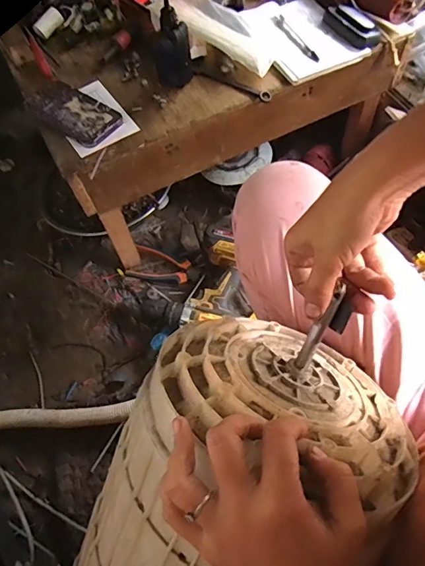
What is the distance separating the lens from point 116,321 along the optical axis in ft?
2.857

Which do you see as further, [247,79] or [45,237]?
[45,237]

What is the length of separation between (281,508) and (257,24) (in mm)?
782

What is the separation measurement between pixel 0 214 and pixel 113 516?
0.887 metres

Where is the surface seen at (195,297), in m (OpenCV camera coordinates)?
(-0.032, 0.027, 0.817)

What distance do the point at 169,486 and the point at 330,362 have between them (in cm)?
21.4

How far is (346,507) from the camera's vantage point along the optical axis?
10.12 inches

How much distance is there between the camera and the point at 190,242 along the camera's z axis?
0.968 metres

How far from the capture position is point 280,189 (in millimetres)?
460

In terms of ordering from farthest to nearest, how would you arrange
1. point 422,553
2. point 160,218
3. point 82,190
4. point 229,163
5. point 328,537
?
point 160,218 → point 229,163 → point 82,190 → point 422,553 → point 328,537

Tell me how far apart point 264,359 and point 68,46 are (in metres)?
0.715

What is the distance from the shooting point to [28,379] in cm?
82.9

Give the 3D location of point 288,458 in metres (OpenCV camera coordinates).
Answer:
(0.045, 0.104, 0.255)

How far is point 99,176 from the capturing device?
0.660 metres

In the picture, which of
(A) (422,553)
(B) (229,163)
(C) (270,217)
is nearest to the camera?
(A) (422,553)

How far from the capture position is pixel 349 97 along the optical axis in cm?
80.8

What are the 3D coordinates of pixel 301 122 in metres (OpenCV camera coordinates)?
(0.166, -0.300, 0.800)

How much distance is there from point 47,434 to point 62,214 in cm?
45.4

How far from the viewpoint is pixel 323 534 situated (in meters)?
0.245

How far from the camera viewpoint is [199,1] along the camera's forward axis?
73.7 cm

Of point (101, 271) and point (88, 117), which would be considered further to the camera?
point (101, 271)

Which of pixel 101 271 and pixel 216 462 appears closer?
pixel 216 462

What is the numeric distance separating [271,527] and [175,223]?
808 mm
